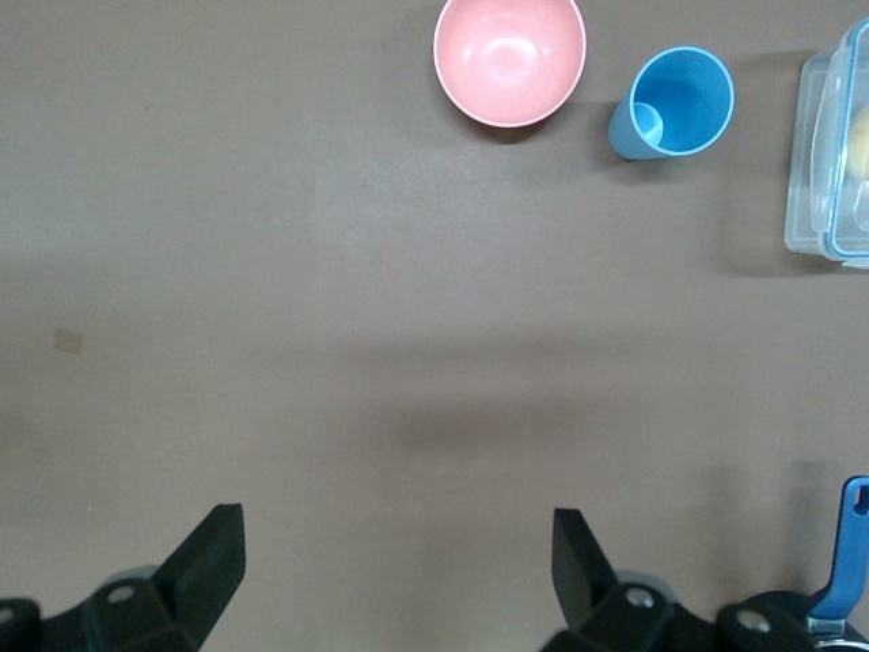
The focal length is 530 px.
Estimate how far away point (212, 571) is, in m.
0.128
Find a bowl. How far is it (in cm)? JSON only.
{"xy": [508, 55], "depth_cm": 50.3}
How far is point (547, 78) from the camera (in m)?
0.494
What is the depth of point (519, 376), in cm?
55.8
